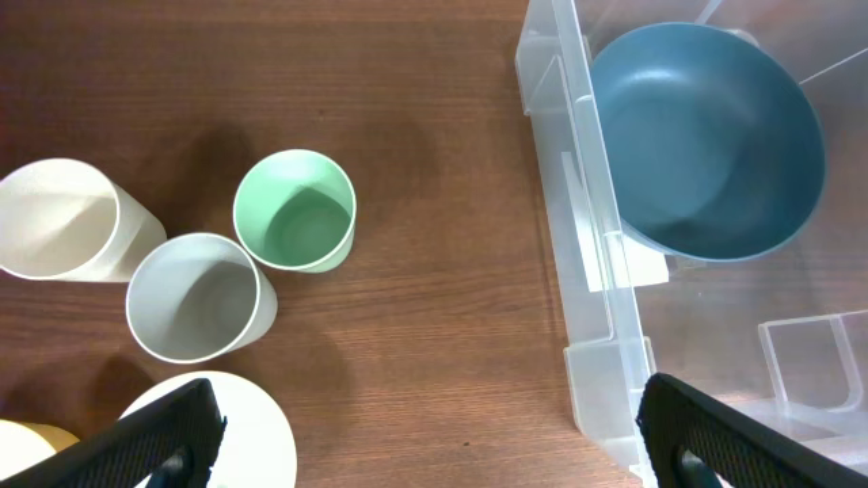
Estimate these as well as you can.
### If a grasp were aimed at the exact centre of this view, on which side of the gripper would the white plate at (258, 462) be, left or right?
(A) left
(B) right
(A) left

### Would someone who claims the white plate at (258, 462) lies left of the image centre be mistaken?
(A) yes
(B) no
(B) no

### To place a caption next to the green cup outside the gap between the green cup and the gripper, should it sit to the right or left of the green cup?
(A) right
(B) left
(B) left

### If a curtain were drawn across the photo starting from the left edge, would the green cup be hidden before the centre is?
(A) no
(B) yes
(B) yes

